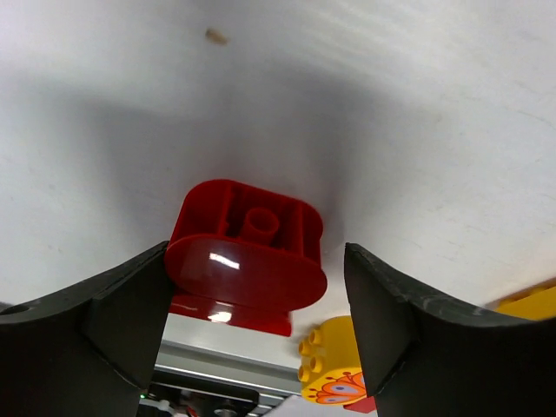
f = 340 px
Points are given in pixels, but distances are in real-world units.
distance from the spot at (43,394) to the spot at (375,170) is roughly 11.9 centimetres
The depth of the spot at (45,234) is 17.0 centimetres.
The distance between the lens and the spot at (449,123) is 11.6 centimetres.
